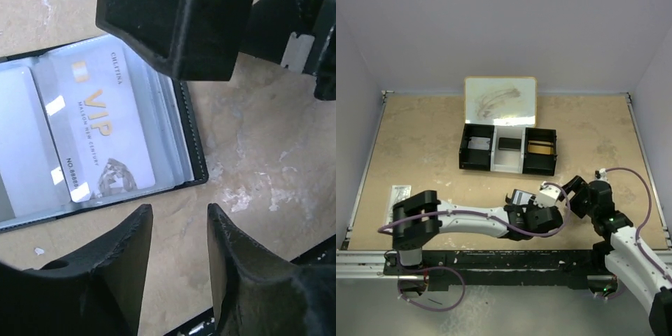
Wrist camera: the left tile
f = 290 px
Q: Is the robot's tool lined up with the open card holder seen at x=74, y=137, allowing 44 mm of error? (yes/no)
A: no
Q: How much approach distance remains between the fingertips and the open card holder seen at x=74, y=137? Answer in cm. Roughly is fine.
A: about 4 cm
